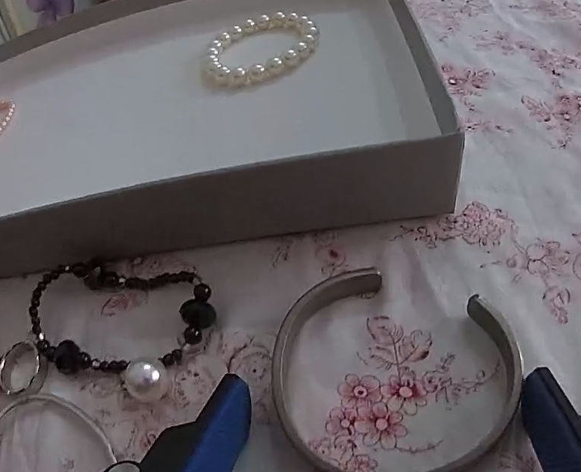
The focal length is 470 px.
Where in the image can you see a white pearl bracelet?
[261,50]

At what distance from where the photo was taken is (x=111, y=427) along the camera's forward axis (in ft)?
0.414

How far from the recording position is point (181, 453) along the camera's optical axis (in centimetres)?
8.5

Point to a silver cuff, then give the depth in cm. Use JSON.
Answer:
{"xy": [396, 380], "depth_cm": 12.0}

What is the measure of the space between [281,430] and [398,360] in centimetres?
3.8

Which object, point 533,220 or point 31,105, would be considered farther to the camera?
point 31,105

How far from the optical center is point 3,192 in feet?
0.704

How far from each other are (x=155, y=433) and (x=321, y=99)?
0.506ft

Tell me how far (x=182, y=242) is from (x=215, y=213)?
0.063ft

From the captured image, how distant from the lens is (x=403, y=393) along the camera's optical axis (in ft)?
0.384

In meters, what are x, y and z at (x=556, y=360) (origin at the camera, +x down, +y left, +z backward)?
(0.035, -0.074, -0.112)

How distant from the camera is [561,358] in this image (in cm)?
11.2

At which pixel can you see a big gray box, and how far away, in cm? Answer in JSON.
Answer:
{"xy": [178, 205], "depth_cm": 14.2}

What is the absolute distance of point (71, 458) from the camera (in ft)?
0.396

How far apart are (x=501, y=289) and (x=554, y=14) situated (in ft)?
0.737

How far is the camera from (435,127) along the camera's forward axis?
0.539ft

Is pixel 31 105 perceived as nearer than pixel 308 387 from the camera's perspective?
No

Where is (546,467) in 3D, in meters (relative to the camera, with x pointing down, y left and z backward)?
(0.053, -0.056, -0.084)

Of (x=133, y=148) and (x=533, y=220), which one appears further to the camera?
(x=133, y=148)

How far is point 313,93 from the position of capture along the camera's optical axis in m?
0.210
